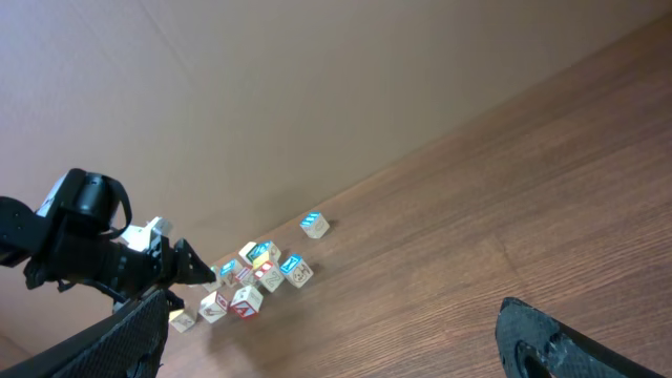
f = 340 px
From the camera's viewpoint, is the spot at pixel (207, 87) closer in than the spot at pixel (106, 226)? (yes/no)
Answer: No
From the camera's viewpoint, is the spot at pixel (116, 189) closer in than the spot at pixel (459, 128)? (yes/no)
Answer: Yes
Give the depth of the spot at pixel (394, 181) relative to the camera.
Answer: 565 mm
Need depth of the spot at pixel (546, 66) from the camera.
Answer: 547 mm
